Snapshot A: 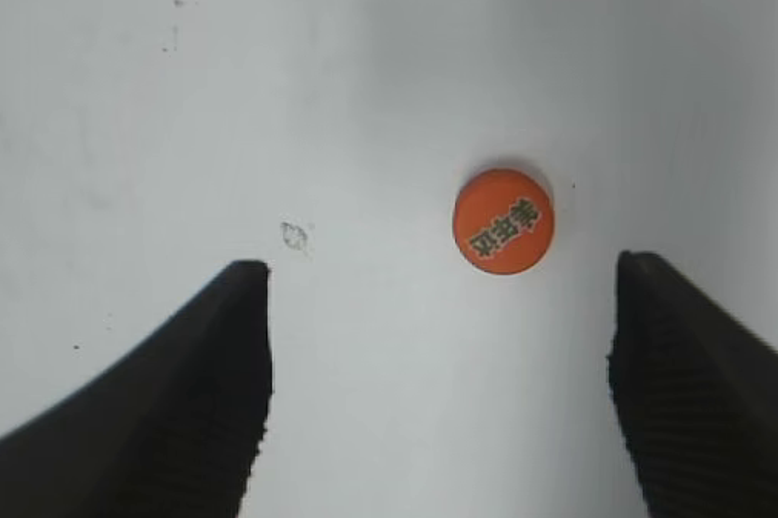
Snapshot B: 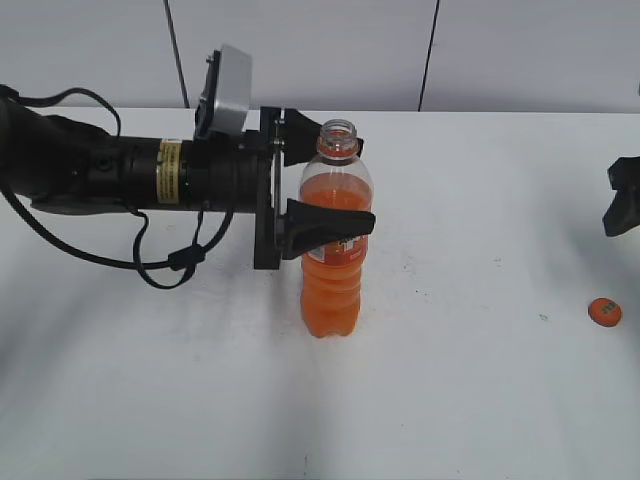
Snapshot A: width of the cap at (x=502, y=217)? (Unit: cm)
2.9
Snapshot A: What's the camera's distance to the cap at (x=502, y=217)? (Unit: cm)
21.4
